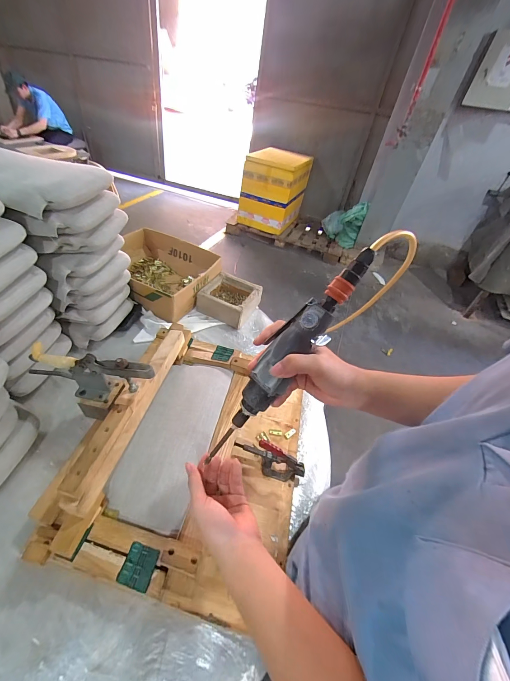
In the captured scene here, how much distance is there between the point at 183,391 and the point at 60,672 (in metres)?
0.43

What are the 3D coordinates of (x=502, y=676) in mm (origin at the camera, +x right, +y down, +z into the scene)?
(95, 130, 134)

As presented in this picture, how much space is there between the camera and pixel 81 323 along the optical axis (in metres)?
0.76

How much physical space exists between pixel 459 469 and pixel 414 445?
0.07 meters

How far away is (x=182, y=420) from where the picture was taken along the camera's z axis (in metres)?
0.61

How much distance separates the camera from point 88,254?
25.52 inches

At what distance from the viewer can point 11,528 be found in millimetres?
503

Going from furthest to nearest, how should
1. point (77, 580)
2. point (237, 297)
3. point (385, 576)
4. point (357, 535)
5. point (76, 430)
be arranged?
point (237, 297), point (76, 430), point (77, 580), point (357, 535), point (385, 576)

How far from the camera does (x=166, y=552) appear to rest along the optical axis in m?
0.46

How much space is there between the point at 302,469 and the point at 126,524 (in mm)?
337

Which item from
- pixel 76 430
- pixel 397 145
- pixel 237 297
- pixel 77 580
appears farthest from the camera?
pixel 397 145

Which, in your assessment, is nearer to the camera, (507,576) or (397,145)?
(507,576)

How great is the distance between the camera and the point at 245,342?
2.982ft

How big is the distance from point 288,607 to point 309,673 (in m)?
0.05

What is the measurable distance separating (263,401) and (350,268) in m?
0.20

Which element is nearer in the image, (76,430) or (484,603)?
(484,603)

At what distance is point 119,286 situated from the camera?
801 millimetres

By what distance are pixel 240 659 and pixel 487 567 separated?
1.561 ft

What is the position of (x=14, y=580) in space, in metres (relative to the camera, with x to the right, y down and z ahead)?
(-0.385, 0.377, 0.462)

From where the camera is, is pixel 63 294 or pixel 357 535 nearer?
pixel 357 535

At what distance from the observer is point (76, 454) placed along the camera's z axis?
1.785 feet

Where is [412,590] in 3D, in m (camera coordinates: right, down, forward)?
(0.103, 0.165, 0.218)

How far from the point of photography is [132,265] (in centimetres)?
108.3
